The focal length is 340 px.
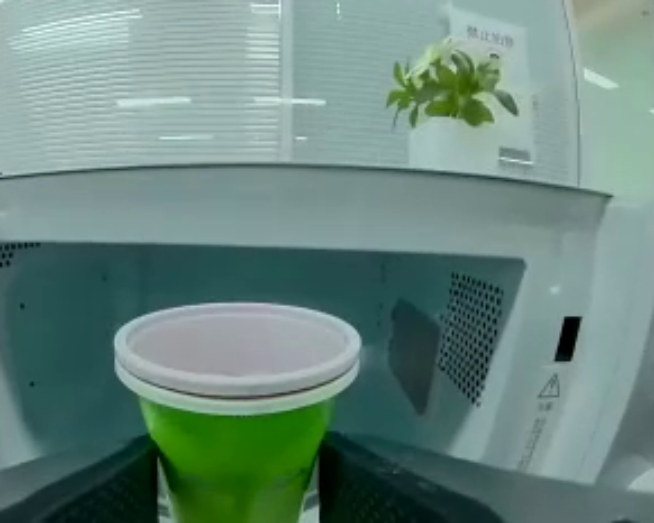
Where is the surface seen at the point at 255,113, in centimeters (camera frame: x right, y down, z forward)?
(-20.6, -46.3, 99.4)

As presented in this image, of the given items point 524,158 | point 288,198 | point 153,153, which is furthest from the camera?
point 524,158

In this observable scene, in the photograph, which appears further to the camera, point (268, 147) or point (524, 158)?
point (524, 158)

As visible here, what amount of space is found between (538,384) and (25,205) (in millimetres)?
273

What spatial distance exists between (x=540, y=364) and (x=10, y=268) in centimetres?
30.5

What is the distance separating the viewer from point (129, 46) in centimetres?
87.8

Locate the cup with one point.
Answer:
[237, 456]

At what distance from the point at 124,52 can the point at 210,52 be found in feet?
0.94

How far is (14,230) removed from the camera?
127 millimetres

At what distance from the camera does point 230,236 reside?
5.45 inches

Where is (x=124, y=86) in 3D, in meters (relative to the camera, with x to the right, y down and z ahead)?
(-0.617, -0.582, 0.895)

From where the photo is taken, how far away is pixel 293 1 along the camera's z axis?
96.8 centimetres

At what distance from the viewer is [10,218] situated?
125 mm

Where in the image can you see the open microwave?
[641,353]

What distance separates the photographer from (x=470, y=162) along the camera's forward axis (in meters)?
0.30

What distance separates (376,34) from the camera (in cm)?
103.8

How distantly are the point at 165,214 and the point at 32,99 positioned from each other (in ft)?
4.16

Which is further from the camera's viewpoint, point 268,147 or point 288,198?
point 268,147

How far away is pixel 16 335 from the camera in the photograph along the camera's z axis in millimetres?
157
